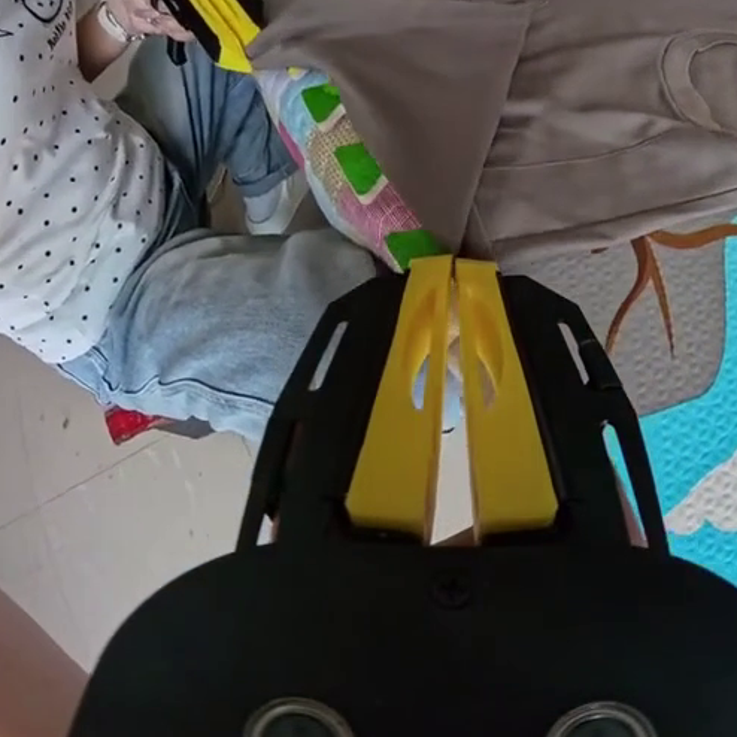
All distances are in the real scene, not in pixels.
The spot at (96, 278) and the spot at (327, 11) sit about 40.0 centimetres from each other.
The depth of the spot at (196, 475) is 99.7 centimetres.
The spot at (96, 278) has a depth from the camera of 45.5 centimetres.
In this image, the depth of the spot at (706, 391) is roughly 17.9 centimetres.
Relative to the camera, the spot at (327, 11) sits at a depth of 31.3 centimetres.
The spot at (596, 60) has a depth from the camera of 24.5 centimetres.
